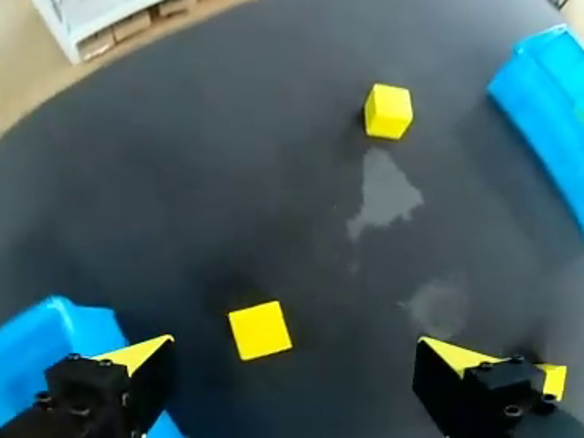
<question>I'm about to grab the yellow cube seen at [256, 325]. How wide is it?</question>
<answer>3.2 cm</answer>
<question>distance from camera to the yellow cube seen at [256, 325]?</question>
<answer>18.9 cm</answer>
